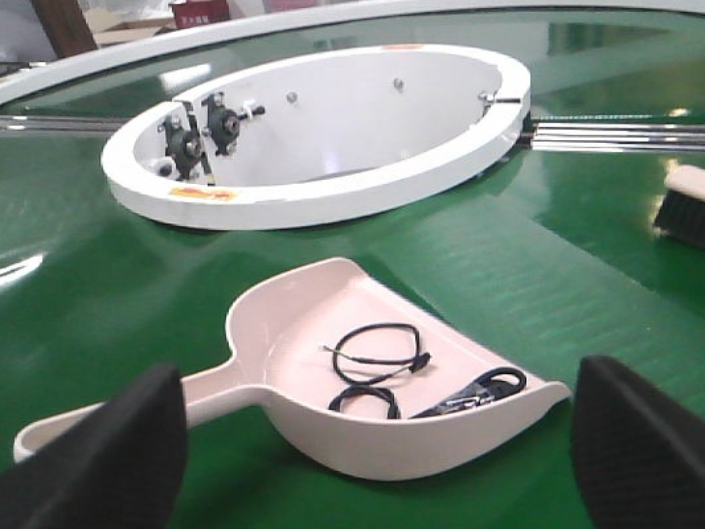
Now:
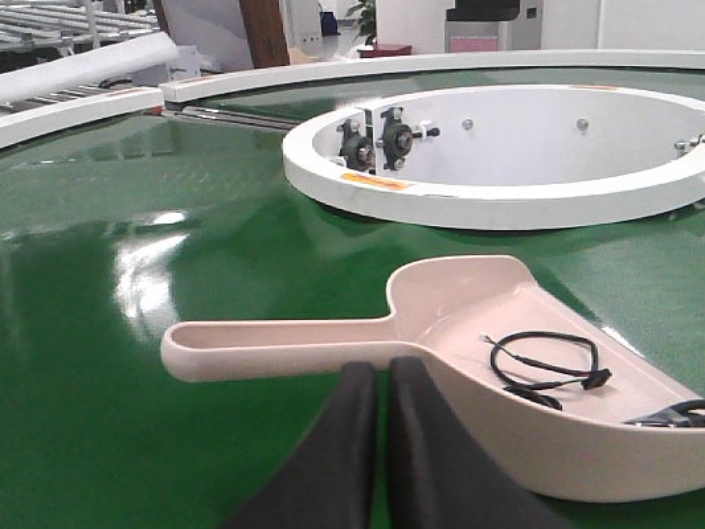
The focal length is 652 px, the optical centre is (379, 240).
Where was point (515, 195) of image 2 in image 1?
[338, 187]
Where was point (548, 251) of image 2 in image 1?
[375, 237]
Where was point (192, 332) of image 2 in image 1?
[41, 431]
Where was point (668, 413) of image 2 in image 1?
[473, 387]
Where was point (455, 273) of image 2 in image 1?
[290, 285]
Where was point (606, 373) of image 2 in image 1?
[427, 356]
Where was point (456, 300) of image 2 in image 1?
[296, 310]
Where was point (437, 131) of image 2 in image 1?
[262, 109]
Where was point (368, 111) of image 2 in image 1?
[187, 103]
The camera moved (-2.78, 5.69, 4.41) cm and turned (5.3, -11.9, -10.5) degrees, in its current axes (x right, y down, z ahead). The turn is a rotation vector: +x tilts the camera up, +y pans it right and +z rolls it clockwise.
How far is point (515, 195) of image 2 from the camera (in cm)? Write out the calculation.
Same point in image 1: (338, 187)
Lens distortion: small
With the camera's turn undone = (338, 187) rotated by (-5.3, 11.9, 10.5) degrees = (478, 253)
Disparity in y = 253 - 195 = 58 px
Pixels from centre = 253 - 240 = 13 px
Depth = (focal length * move down - pixels from centre * move ahead) / disparity = (652 * 5.69 - 13 * 4.41) / 58 = (3709.88 - 57.33) / 58 = 3652.55 / 58 = 63.0 cm
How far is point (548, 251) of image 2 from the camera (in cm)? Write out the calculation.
Same point in image 1: (375, 237)
Lens distortion: small
With the camera's turn undone = (375, 237) rotated by (-5.3, 11.9, 10.5) degrees = (507, 310)
Disparity in y = 310 - 251 = 59 px
Pixels from centre = 310 - 240 = 70 px
Depth = (focal length * move down - pixels from centre * move ahead) / disparity = (652 * 5.69 - 70 * 4.41) / 59 = (3709.88 - 308.7) / 59 = 3401.18 / 59 = 57.6 cm
